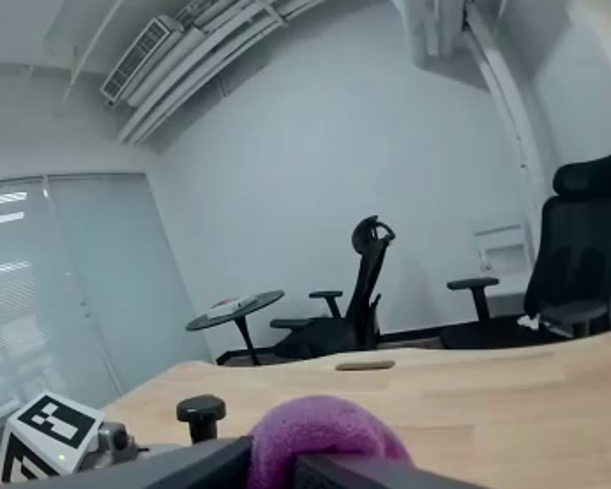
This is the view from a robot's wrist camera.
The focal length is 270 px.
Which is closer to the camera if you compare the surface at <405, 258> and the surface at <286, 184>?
The surface at <405, 258>
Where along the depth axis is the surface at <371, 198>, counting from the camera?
198 cm
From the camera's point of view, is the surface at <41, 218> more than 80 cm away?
Yes
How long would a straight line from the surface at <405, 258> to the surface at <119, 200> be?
259 cm
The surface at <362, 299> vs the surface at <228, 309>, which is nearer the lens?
The surface at <362, 299>
